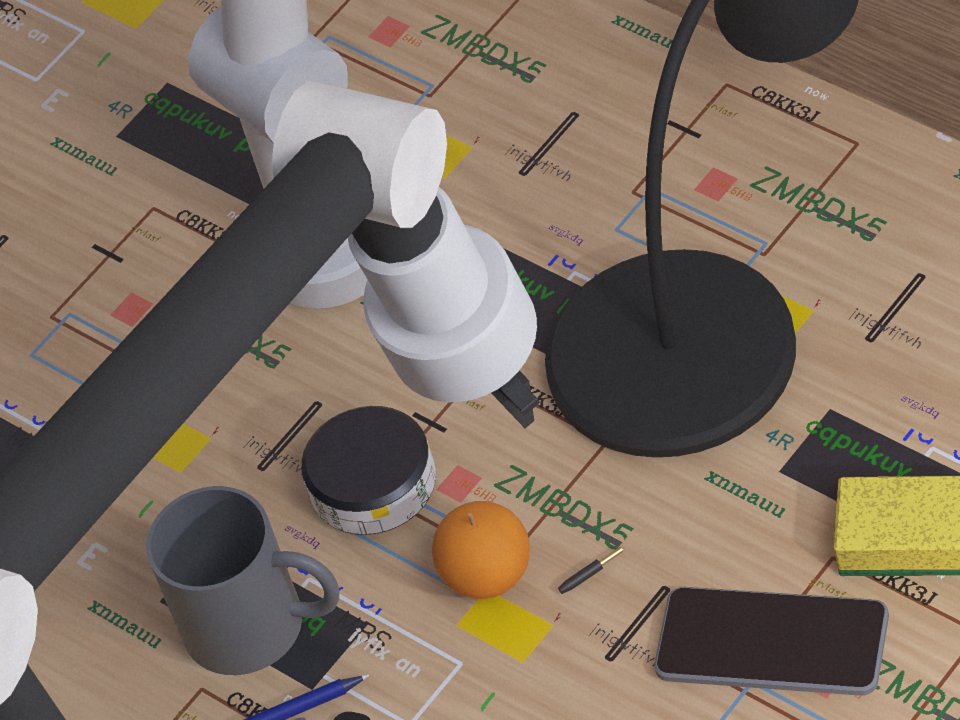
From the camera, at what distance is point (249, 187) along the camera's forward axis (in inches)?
111.70

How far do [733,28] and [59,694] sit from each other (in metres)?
0.62

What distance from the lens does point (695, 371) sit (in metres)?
2.65

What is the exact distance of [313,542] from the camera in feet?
8.66

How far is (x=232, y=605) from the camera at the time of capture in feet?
8.29

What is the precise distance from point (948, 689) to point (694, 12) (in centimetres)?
45.3

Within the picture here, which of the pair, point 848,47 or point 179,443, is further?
point 848,47

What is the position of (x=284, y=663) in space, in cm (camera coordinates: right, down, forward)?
(-12.6, 19.5, 258.4)

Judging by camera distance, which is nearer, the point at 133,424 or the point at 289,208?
the point at 133,424

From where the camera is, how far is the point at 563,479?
263.4 cm

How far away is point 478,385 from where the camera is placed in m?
2.15

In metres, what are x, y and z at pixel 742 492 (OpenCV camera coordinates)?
(0.170, 0.086, 2.602)

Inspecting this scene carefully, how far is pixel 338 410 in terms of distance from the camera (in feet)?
8.86

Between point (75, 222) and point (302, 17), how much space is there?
0.34m

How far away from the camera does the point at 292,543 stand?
264.1 centimetres

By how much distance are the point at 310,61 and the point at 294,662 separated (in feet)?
1.27

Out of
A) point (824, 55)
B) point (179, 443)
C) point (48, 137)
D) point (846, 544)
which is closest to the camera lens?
point (846, 544)
